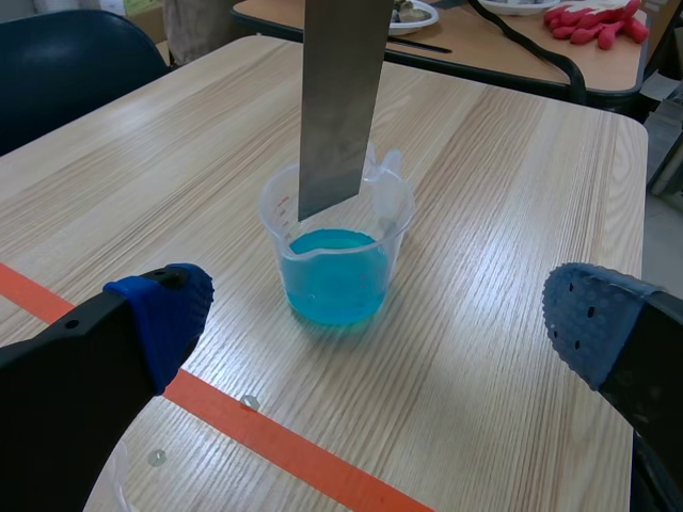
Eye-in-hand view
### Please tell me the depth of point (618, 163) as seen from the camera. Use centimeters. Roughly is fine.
44 cm or so.

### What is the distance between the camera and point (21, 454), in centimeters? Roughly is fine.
6 cm.

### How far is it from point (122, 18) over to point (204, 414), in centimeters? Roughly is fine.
Straight line: 58 cm.

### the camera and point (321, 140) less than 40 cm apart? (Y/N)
Y

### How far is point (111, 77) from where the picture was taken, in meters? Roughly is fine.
It's about 0.55 m away.

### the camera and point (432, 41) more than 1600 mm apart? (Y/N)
N

